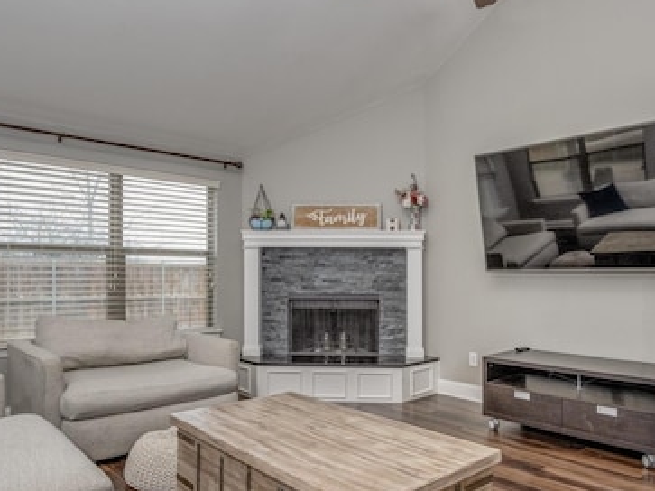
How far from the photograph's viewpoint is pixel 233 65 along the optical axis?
12.3ft

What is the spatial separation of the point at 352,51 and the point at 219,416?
282 centimetres

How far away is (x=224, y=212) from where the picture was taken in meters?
4.92

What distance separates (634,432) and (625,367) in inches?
17.6

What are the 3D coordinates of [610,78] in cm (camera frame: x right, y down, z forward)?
(188, -110, 343)

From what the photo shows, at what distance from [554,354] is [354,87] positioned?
2.64 meters

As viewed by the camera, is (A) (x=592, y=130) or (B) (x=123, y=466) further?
(A) (x=592, y=130)

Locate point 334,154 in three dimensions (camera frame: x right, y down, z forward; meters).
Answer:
(0.08, -0.82, 4.79)

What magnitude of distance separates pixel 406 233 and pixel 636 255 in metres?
1.81

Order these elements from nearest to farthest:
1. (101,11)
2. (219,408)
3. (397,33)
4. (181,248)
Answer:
(219,408) < (101,11) < (397,33) < (181,248)

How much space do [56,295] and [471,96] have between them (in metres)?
3.57

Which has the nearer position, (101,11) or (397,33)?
(101,11)

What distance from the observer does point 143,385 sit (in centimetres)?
308

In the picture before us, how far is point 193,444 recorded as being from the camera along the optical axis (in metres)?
2.24

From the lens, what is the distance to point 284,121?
182 inches

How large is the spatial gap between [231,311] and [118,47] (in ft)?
8.08

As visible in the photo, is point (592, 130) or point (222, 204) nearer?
point (592, 130)

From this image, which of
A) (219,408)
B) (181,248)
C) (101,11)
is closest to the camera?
(219,408)

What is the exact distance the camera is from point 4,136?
3790 millimetres

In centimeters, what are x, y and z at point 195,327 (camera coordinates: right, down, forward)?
(-117, 74, 468)

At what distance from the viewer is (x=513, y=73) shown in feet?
13.1

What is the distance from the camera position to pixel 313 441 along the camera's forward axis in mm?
1941

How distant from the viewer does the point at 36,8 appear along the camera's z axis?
2.89 metres
